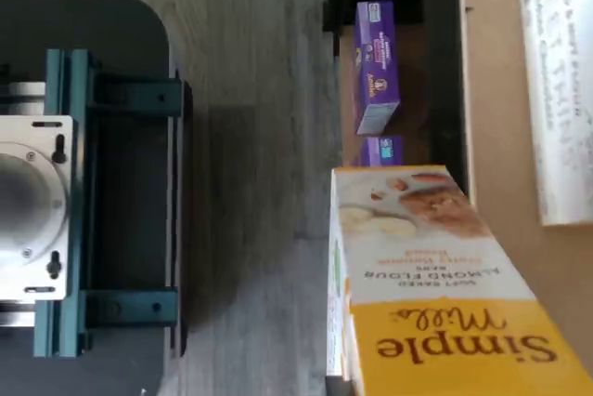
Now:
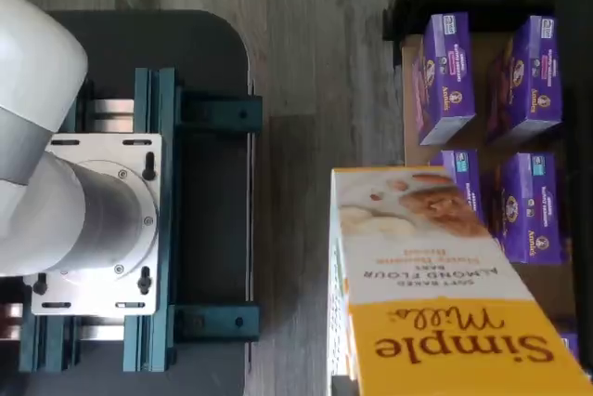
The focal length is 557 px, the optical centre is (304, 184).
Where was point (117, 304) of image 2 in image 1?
[26, 289]
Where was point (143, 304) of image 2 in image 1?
[53, 289]
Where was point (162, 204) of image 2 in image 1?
[73, 188]
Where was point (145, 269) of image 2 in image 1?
[55, 253]
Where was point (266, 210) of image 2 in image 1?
[205, 201]
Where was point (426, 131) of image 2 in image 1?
[359, 120]
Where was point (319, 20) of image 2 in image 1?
[259, 11]
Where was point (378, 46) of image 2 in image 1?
[318, 38]
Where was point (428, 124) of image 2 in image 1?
[359, 112]
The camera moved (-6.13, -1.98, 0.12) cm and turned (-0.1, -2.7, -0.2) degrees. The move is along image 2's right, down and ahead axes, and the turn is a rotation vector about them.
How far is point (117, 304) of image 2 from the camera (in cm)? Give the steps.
Same point in image 1: (26, 289)
Lens distortion: small
Corrected for the turn = (26, 289) rotated by (0.1, 2.7, 0.2) degrees = (58, 285)
Shift in x = 58 - 117 = -59 px
Pixels from centre = 58 - 304 = -246 px
Depth = (focal length * move right - pixels from centre * move ahead) / shift = (557 * (-6.13) - (-246) * 0.12) / (-59) = (-3414.41 - (-29.52)) / (-59) = -3384.89 / (-59) = 57.4 cm
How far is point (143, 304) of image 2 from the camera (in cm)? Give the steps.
Same point in image 1: (53, 289)
Lens distortion: small
Corrected for the turn = (53, 289) rotated by (0.1, 2.7, 0.2) degrees = (84, 285)
Shift in x = 84 - 143 = -59 px
Pixels from centre = 84 - 304 = -220 px
Depth = (focal length * move right - pixels from centre * move ahead) / shift = (557 * (-6.13) - (-220) * 0.12) / (-59) = (-3414.41 - (-26.4)) / (-59) = -3388.01 / (-59) = 57.4 cm
